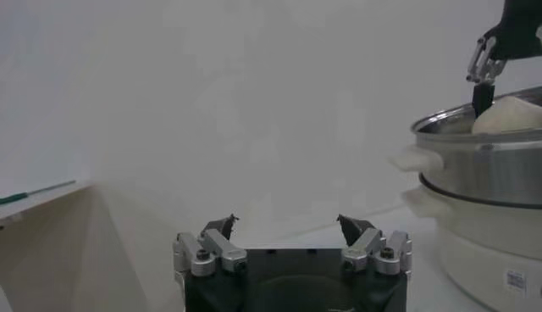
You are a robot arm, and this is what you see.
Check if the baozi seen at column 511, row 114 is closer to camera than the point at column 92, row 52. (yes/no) yes
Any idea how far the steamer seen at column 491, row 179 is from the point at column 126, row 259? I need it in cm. approximately 79.6 cm
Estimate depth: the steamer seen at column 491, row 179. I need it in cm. approximately 27.7 cm
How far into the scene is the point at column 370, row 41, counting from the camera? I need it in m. approximately 0.616 m
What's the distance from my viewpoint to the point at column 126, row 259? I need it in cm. approximately 73.1 cm
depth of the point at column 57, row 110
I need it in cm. approximately 65.7 cm
